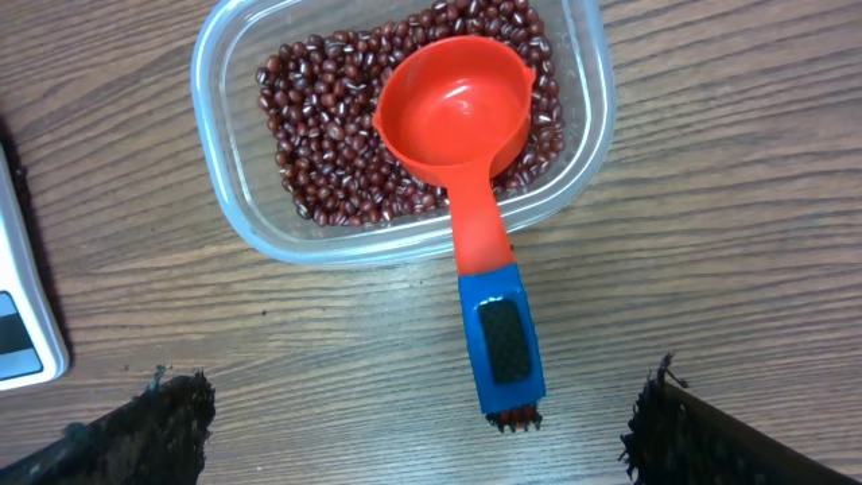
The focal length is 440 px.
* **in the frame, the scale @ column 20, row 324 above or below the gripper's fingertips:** Above.
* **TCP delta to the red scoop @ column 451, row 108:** Right by 1 cm, then up by 4 cm, then forward by 14 cm.
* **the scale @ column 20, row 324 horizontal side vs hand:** Left.
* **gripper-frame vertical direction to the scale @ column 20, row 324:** Down.
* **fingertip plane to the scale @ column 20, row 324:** 15 cm.
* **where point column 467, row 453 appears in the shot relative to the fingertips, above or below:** Below.
